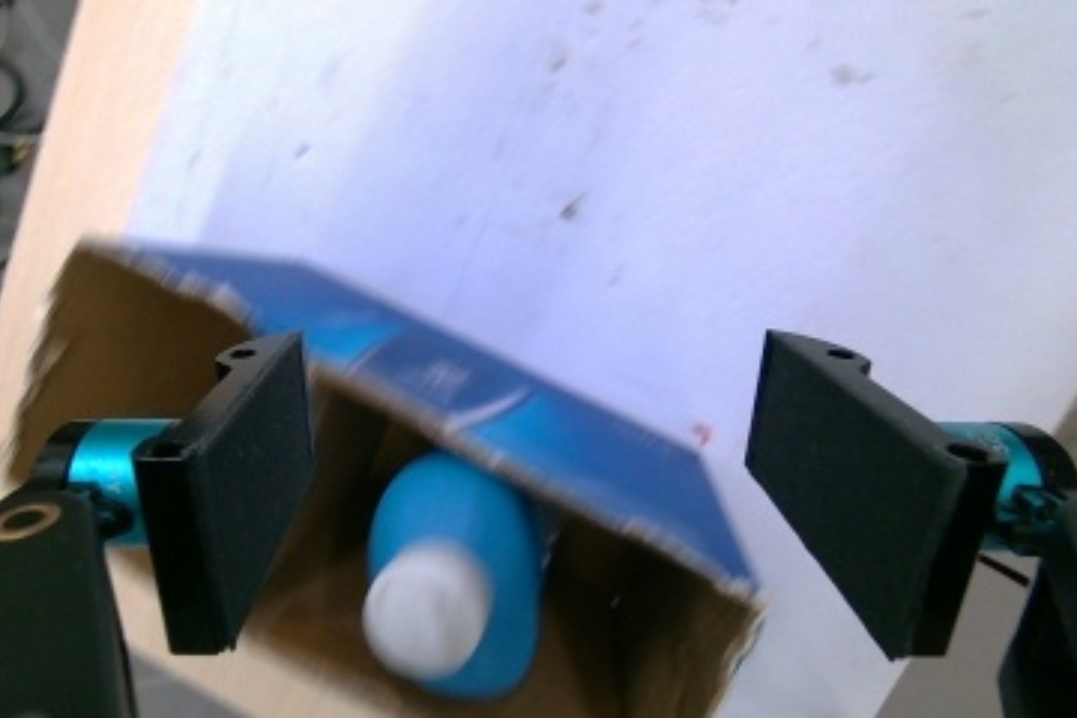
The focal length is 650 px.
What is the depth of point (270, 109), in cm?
36.6
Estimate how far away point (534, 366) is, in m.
0.356
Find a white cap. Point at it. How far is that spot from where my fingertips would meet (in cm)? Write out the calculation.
Where the fingertips would meet: at (531, 402), depth: about 11.4 cm
White cap: at (459, 584), depth: about 17.5 cm
Ahead = object depth - fingertip depth = 17.5 - 11.4 = 6.1 cm
Right of the fingertips: about -1.4 cm
Down from the fingertips: about 5.3 cm
Total distance = sqrt(ahead^2 + right^2 + down^2) = sqrt(6.1^2 + (-1.4)^2 + 5.3^2) = 8.2 cm
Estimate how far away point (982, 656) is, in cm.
32.7
